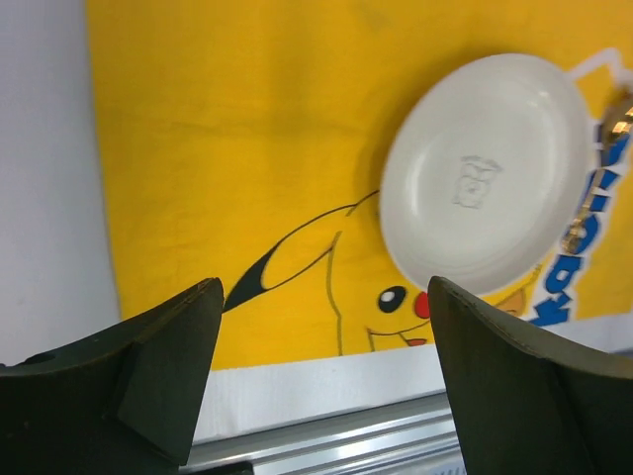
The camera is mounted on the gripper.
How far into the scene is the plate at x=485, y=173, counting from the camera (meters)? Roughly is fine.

0.33 m

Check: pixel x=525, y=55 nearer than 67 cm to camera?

Yes

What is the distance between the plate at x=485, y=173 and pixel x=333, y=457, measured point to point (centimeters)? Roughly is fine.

33 cm

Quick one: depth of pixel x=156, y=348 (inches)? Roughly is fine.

4 in

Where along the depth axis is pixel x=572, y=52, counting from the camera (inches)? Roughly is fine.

12 in

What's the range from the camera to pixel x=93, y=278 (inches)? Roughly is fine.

11 in

